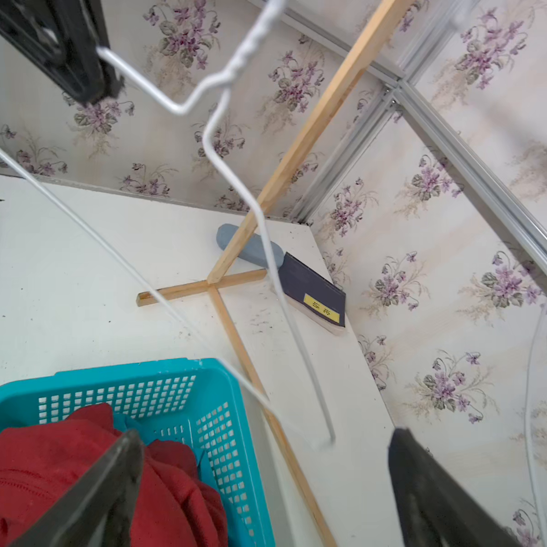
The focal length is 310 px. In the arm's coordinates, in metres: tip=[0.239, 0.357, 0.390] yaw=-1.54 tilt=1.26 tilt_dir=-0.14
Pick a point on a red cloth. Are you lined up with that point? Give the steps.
Red cloth: at (36, 460)
Going straight down, the gripper lands at: (105, 539)
Gap right in the picture ≈ -0.078 m
Gap up in the picture ≈ 0.028 m
Picture right, in the arm's axes = (cos(yaw), sin(yaw)) = (cos(-1.54), sin(-1.54)) = (0.031, -1.000)
Picture up, in the arm's axes = (-sin(yaw), cos(yaw)) = (1.000, 0.031)
Move = gap right × picture right + gap up × picture up = -0.078 × (0.031, -1.000) + 0.028 × (1.000, 0.031) = (0.026, 0.079) m
New position = tip + move = (0.239, 0.357) + (0.026, 0.079) = (0.265, 0.436) m
Length of the move = √(0.026² + 0.079²) = 0.083 m
Lined up (within 0.02 m)? 0.083 ≥ 0.02, so no
